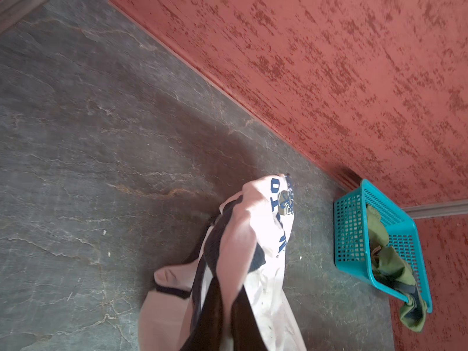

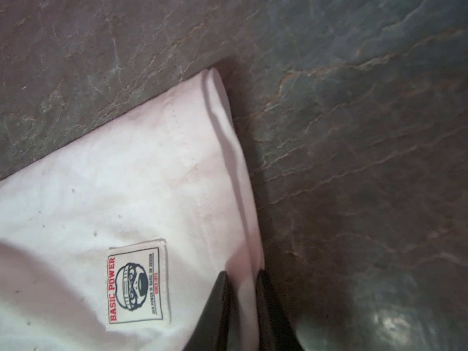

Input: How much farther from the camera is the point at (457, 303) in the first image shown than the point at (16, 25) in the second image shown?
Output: 42.9 centimetres
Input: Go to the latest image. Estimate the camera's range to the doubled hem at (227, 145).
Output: approximately 9.6 centimetres
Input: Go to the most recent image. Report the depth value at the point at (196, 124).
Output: approximately 9.7 centimetres
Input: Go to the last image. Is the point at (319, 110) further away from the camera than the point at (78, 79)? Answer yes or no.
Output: no
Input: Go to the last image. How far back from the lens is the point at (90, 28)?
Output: approximately 14.9 centimetres
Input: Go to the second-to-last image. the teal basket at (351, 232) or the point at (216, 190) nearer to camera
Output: the point at (216, 190)
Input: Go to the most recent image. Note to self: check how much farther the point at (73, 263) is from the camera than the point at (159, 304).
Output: approximately 2.3 centimetres
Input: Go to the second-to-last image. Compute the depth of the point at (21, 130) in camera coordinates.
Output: approximately 25.2 centimetres
